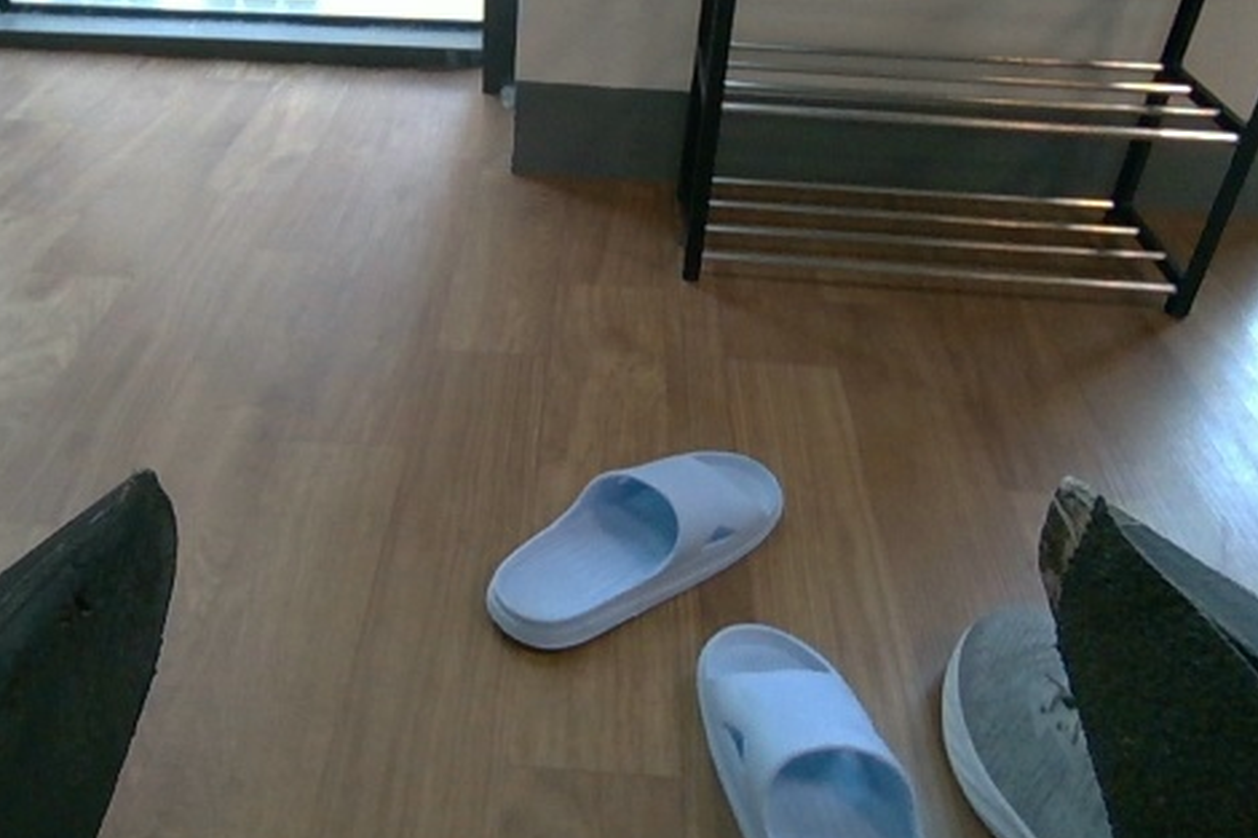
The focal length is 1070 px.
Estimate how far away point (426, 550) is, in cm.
77.1
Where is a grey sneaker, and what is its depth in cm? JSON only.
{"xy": [1013, 724], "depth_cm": 62.5}
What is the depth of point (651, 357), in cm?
96.0
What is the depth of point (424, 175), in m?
1.280
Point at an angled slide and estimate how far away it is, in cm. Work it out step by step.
Position in the image: (649, 531)
Edge pixels: (598, 479), (661, 600)
Apparent span = sqrt((661 - 598)^2 + (600 - 479)^2) = 136 px
Physical span ≈ 9.5 cm
Distance from the camera = focal length * physical span / apparent span = 1070 * 9.5 / 136 = 74.7 cm
